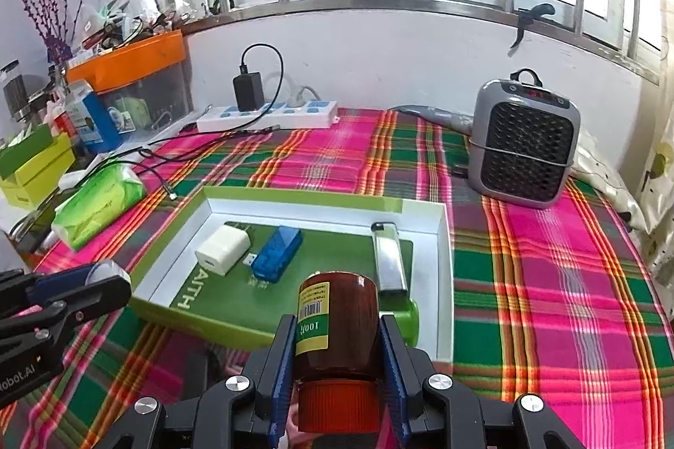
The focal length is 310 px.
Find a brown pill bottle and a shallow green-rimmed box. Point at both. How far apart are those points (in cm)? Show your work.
Brown pill bottle: pixel (338, 347), depth ≈ 9.4 cm
Shallow green-rimmed box: pixel (159, 277), depth ≈ 24.6 cm
Difference in the image plane ≈ 15.9 cm
Depth difference = 24.6 - 9.4 = 15.2 cm
Distance = sqrt(difference in the image plane^2 + depth difference^2) = sqrt(15.9^2 + 15.2^2) = 22.0 cm
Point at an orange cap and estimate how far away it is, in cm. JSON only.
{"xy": [335, 404], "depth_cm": 8.9}
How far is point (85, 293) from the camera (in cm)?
12.0
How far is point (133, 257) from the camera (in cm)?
27.9
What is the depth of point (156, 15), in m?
0.427
